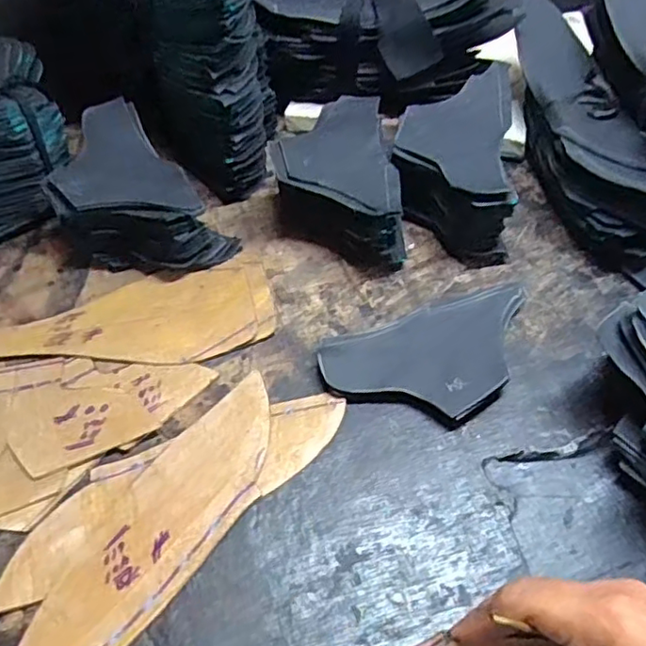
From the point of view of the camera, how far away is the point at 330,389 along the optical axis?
396 millimetres

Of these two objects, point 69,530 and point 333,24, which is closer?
point 69,530

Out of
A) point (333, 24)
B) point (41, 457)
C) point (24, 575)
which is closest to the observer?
point (24, 575)

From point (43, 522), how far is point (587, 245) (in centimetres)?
42.1

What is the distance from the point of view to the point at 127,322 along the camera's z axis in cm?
44.0

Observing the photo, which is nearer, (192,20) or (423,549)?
(423,549)

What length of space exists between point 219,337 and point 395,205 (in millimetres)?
154

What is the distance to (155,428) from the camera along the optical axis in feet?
1.248

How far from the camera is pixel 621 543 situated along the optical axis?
1.096 ft

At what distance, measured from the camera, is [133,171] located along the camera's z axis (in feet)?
1.465

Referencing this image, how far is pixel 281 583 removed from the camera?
32.3 cm

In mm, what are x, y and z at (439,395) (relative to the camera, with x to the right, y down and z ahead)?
(72, 45, 382)

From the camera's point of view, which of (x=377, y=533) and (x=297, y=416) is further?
(x=297, y=416)

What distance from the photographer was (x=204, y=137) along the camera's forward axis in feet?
1.636

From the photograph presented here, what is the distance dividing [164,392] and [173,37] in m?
0.266

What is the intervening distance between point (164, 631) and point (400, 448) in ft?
0.532

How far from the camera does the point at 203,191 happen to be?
0.538 m

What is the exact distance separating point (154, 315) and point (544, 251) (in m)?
0.303

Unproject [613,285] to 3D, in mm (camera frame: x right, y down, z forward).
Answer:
(215, -27, 455)

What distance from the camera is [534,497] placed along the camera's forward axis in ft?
1.150

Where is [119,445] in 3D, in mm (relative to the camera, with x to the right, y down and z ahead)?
(-123, 74, 372)

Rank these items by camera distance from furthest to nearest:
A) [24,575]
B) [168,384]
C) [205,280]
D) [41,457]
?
[205,280] > [168,384] > [41,457] > [24,575]

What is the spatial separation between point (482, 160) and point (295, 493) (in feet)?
0.890
